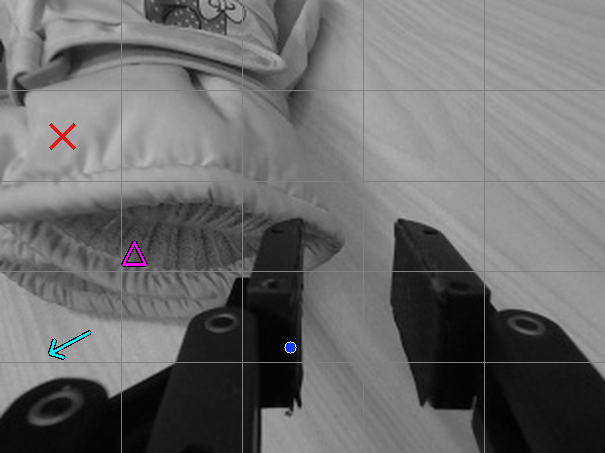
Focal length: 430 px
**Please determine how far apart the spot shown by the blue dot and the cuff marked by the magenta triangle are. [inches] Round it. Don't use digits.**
four inches

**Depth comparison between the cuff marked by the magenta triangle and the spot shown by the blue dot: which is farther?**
the cuff marked by the magenta triangle

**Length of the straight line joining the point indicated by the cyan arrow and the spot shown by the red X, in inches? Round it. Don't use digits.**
five inches

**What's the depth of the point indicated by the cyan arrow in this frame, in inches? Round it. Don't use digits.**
seven inches

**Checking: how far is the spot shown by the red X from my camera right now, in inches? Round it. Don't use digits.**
four inches

